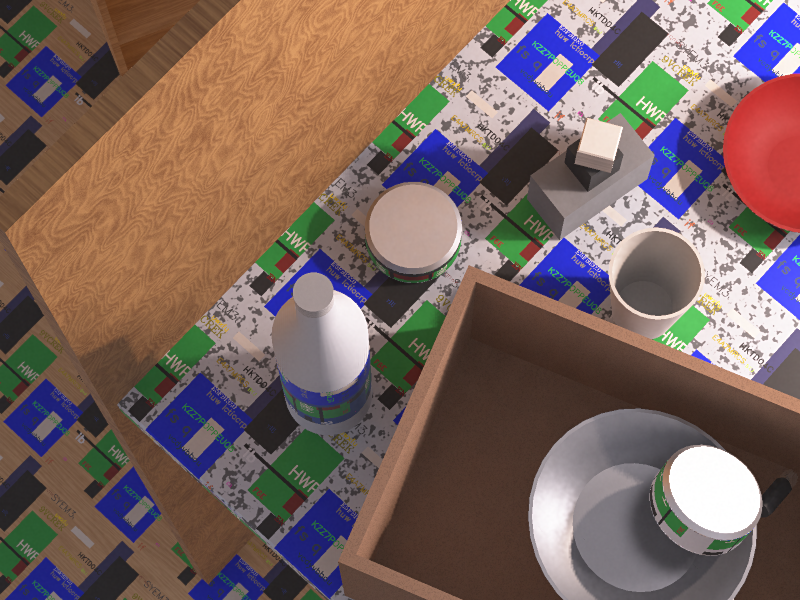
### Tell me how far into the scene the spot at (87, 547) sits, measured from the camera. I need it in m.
2.76 m

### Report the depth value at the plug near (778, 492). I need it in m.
1.72 m

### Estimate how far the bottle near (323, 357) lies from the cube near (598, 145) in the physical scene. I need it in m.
0.31 m

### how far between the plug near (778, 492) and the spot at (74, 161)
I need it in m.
0.66 m

